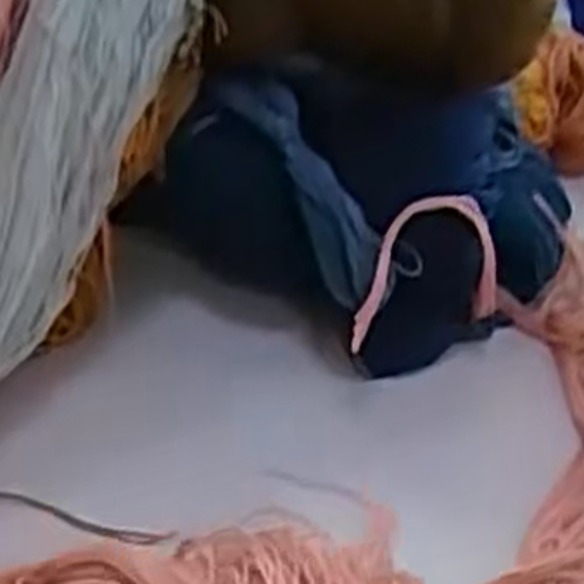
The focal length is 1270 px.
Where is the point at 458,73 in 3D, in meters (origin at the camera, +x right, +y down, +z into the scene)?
(0.069, -0.090, 0.543)

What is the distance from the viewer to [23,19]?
49.9 centimetres

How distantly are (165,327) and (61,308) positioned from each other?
6.9cm

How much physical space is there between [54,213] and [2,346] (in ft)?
0.187

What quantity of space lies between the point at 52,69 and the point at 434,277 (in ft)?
0.583

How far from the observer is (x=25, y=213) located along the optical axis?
48.4cm

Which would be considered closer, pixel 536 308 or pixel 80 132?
pixel 80 132

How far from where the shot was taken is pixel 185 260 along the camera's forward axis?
0.590 m

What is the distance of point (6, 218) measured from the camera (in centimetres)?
48.0

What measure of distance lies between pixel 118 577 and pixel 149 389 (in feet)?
0.521

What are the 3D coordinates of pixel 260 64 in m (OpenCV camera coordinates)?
(-0.013, -0.092, 0.534)

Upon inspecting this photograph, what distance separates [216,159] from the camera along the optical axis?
56.9 cm

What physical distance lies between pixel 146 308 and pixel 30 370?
6.6 cm

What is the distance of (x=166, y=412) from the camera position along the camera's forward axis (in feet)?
1.792

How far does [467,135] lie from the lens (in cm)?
54.5

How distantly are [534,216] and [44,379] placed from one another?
0.765 ft

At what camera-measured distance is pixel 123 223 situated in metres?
0.592

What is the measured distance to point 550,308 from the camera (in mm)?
590

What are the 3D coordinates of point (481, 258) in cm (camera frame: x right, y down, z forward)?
(8.1, -1.4, 55.1)
